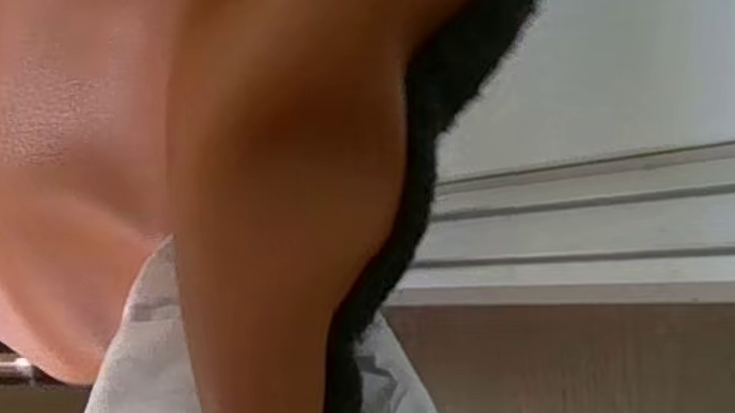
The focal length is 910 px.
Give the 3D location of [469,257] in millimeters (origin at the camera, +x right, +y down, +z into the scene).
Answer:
(78, 42, 767)

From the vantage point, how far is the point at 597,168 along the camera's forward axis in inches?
27.36

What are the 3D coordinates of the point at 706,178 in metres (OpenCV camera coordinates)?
(0.208, -0.015, 0.642)

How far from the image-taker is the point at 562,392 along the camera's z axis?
76.8 centimetres

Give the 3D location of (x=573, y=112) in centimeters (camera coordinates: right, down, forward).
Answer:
(14.1, -6.5, 70.9)

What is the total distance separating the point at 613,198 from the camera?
2.248ft

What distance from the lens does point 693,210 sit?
0.646 meters

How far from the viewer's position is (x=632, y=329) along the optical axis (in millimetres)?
732

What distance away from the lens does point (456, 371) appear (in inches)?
32.91

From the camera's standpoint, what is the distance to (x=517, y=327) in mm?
798

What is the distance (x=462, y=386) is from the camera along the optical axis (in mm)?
830

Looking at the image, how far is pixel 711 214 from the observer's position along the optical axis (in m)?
0.638
